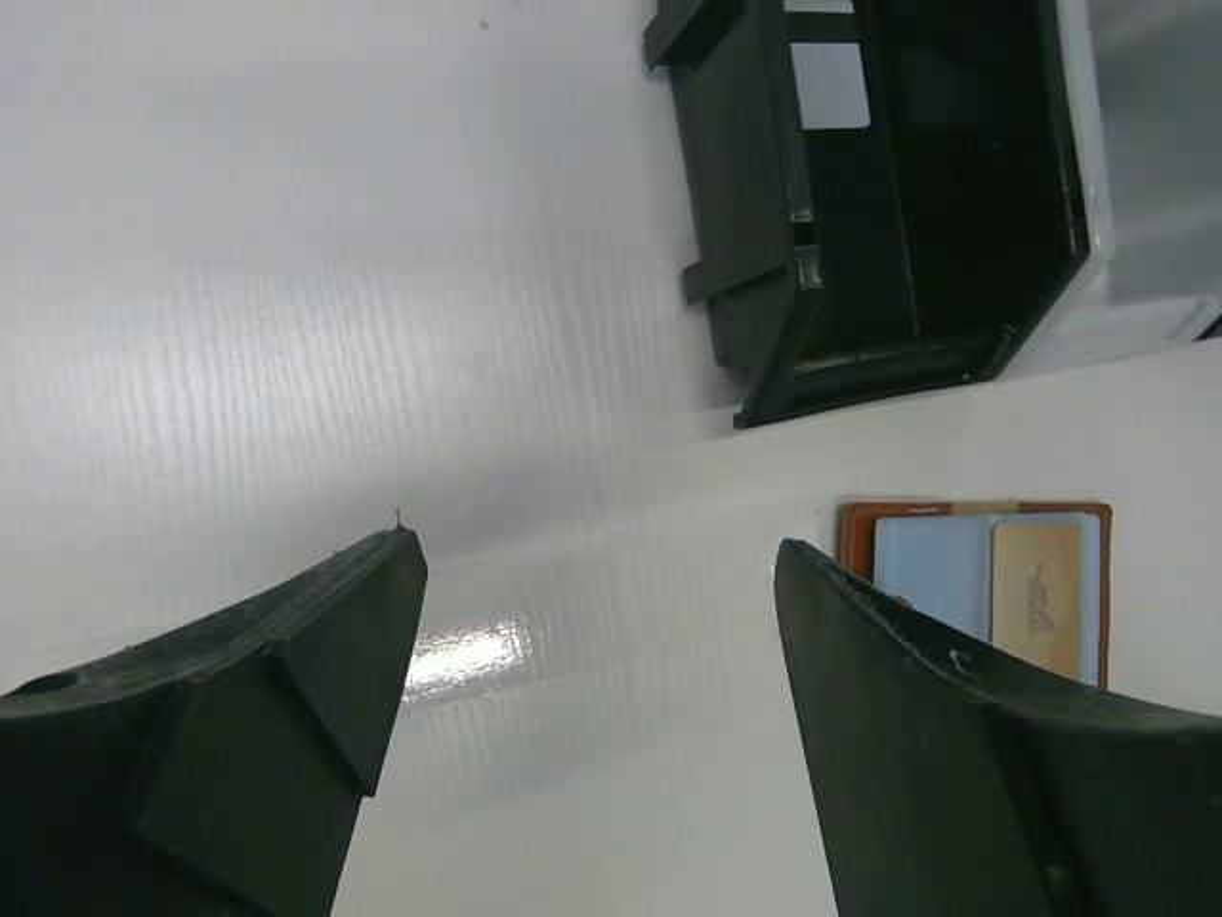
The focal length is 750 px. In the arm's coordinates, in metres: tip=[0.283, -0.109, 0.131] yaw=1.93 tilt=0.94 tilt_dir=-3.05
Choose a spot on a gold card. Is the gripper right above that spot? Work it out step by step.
Gold card: pixel (1037, 558)
Spot straight below the gripper: (494, 510)
Gap right in the image ≈ 0.251 m
Gap up in the image ≈ -0.025 m
Image right, in the arm's axes = (cos(yaw), sin(yaw)) = (cos(1.93), sin(1.93)) = (-0.352, 0.936)
Image up, in the arm's axes = (-sin(yaw), cos(yaw)) = (-0.936, -0.352)
Move = gap right × image right + gap up × image up = 0.251 × (-0.352, 0.936) + (-0.025) × (-0.936, -0.352) = (-0.065, 0.244) m
Target = tip + move = (0.283, -0.109) + (-0.065, 0.244) = (0.218, 0.135) m
Length of the move = √((-0.065)² + 0.244²) = 0.253 m
Lined up (within 0.02 m)? 0.253 ≥ 0.02, so no
